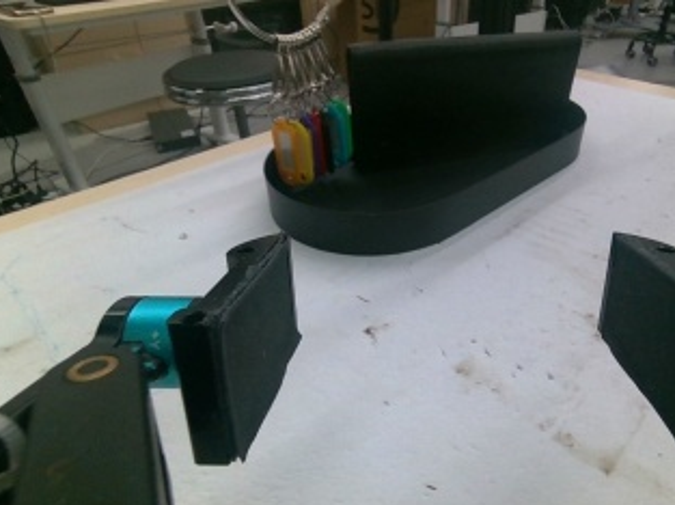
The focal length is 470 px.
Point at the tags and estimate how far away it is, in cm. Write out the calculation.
Position in the image: (311, 139)
Opposite edges: (275, 157), (349, 133)
Apparent size = √((349 − 275)² + (157 − 133)²) = 78 px
Real size ≈ 5.4 cm
Depth = focal length × real size ÷ apparent size = 470 × 5.4 ÷ 78 = 32.5 cm
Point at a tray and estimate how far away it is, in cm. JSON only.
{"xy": [318, 212], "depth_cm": 27.6}
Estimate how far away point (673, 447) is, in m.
0.183
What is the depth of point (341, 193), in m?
0.350
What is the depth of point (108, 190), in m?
0.361
